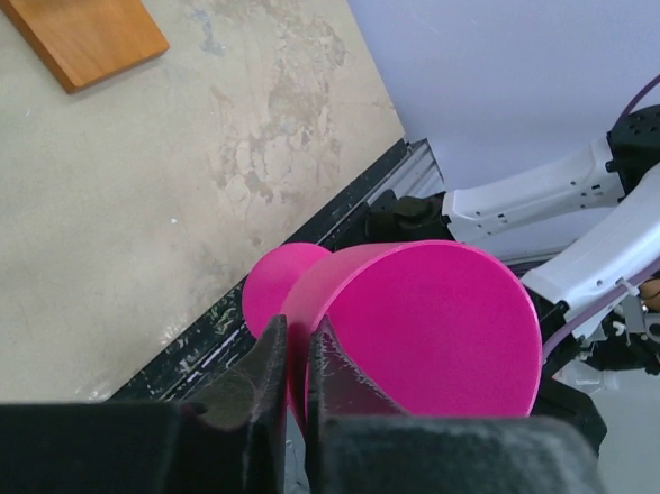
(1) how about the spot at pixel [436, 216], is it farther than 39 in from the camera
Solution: No
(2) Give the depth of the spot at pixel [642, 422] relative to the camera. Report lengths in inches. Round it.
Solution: The spot at pixel [642, 422] sits about 52 in away.
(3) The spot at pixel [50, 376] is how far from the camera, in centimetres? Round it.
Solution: 35 cm or so.
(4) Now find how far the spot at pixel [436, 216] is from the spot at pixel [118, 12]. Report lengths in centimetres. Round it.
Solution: The distance is about 42 cm.
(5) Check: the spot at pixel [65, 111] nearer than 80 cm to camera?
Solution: Yes
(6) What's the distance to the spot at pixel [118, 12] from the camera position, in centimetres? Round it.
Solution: It's about 42 cm away.
